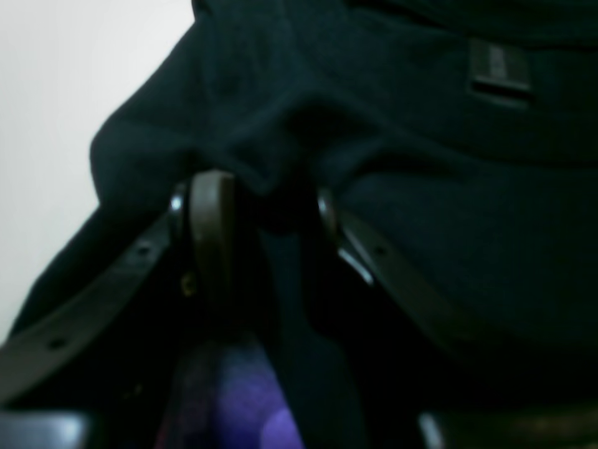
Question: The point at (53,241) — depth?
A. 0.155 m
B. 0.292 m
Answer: A

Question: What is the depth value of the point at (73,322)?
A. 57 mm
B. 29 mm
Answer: A

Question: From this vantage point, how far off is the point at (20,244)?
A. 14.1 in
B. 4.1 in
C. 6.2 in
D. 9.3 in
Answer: C

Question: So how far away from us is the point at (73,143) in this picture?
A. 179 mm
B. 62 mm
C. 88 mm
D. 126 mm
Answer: A

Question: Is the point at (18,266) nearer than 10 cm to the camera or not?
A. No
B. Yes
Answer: A

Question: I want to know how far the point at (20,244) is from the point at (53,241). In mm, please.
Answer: 19 mm

